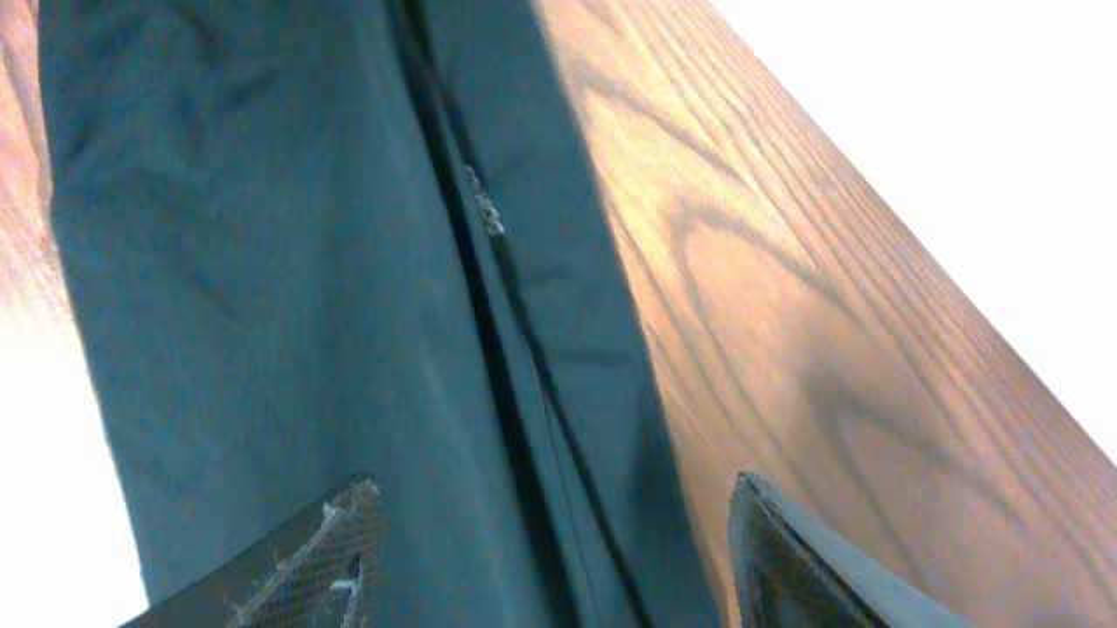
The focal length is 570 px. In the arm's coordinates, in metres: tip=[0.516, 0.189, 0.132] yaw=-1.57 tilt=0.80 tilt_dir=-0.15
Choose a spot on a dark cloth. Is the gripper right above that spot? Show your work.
Dark cloth: at (316, 262)
Spot straight below the gripper: (499, 523)
Offset right in the image ≈ -0.084 m
Offset up in the image ≈ 0.104 m
Image right, in the arm's axes = (cos(yaw), sin(yaw)) = (cos(-1.57), sin(-1.57)) = (0.001, -1.000)
Image up, in the arm's axes = (-sin(yaw), cos(yaw)) = (1.000, 0.001)
Move = offset right * image right + offset up * image up = -0.084 * (0.001, -1.000) + 0.104 * (1.000, 0.001) = (0.104, 0.084) m
Goal = tip + move = (0.516, 0.189) + (0.104, 0.084) = (0.620, 0.273) m
Distance to move = sqrt(0.104^2 + 0.084^2) = 0.134 m
Lined up (within 0.02 m)? 0.134 >= 0.02, so no
